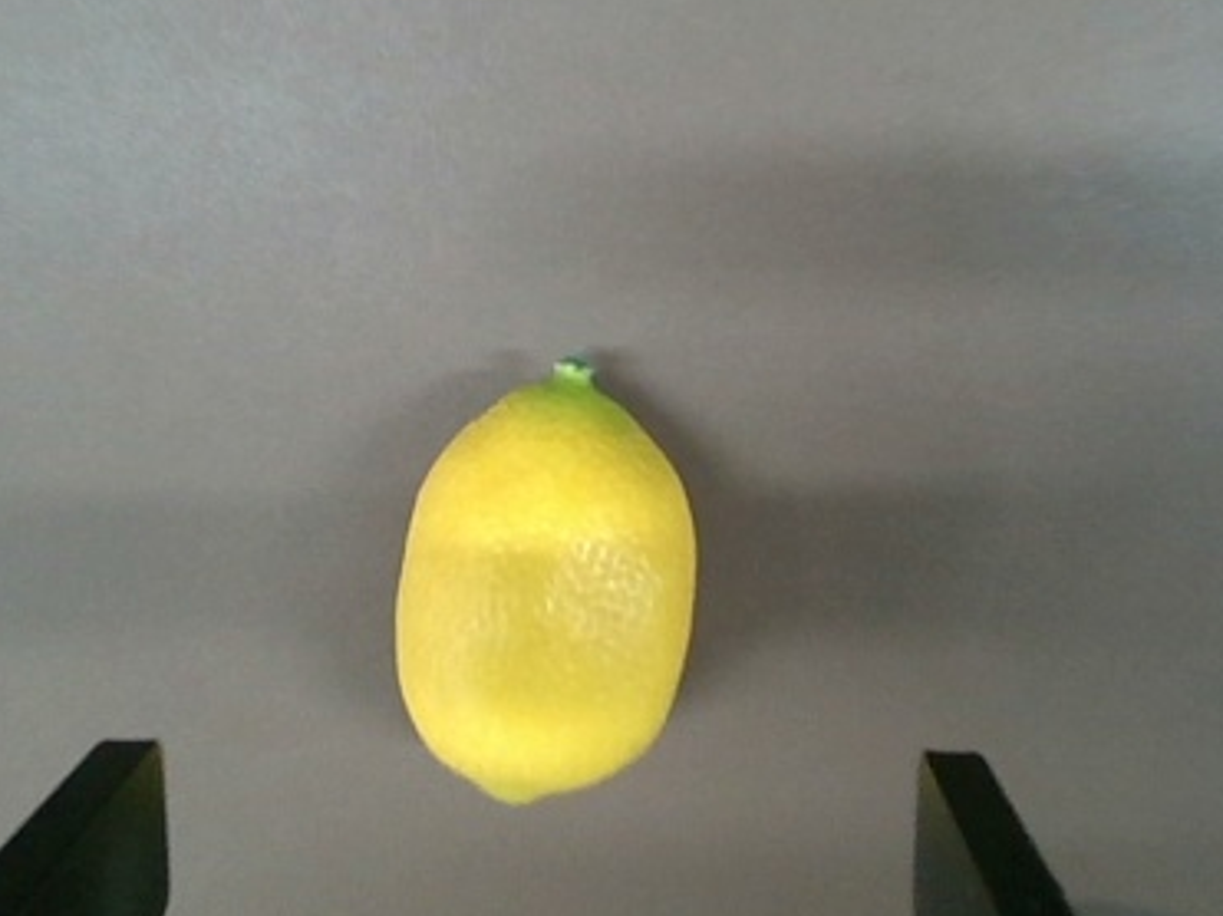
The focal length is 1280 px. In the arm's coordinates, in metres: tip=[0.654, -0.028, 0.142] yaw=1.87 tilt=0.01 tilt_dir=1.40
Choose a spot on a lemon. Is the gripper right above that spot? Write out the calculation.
Lemon: pixel (542, 614)
Where the gripper would land: (565, 612)
Offset right in the picture ≈ -0.004 m
Offset up in the picture ≈ 0.000 m
Picture right, in the arm's axes = (cos(yaw), sin(yaw)) = (cos(1.87), sin(1.87)) = (-0.295, 0.956)
Picture up, in the arm's axes = (-sin(yaw), cos(yaw)) = (-0.956, -0.295)
Move = offset right × picture right + offset up × picture up = -0.004 × (-0.295, 0.956) + 0.000 × (-0.956, -0.295) = (0.001, -0.004) m
Goal = tip + move = (0.654, -0.028) + (0.001, -0.004) = (0.655, -0.032) m
Length of the move = √(0.001² + (-0.004)²) = 0.004 m
Lined up (within 0.02 m)? 0.004 < 0.02, so yes
